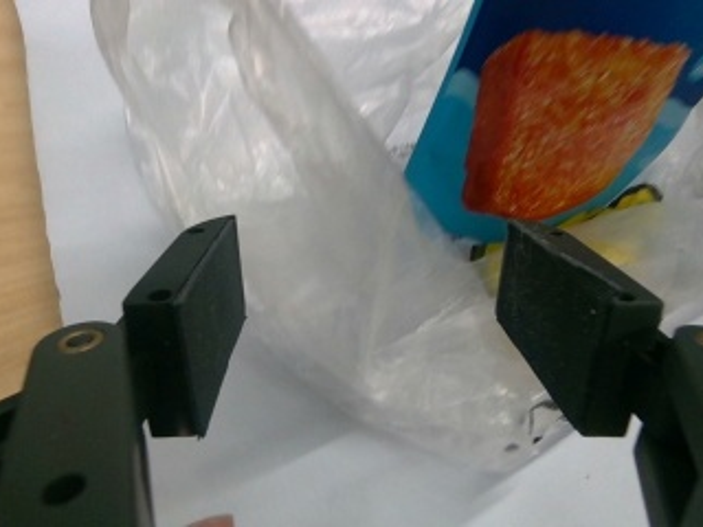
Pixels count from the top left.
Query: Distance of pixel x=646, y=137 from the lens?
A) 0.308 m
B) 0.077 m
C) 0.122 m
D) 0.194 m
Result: D) 0.194 m
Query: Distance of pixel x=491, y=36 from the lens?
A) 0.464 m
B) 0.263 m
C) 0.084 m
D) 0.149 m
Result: D) 0.149 m
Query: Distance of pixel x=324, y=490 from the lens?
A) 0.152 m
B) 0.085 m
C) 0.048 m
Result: A) 0.152 m
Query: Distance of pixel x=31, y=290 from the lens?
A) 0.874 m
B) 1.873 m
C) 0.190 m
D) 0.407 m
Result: C) 0.190 m
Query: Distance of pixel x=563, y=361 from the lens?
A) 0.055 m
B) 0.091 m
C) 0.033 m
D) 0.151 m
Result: B) 0.091 m
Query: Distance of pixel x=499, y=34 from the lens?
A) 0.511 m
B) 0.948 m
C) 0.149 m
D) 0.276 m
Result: C) 0.149 m
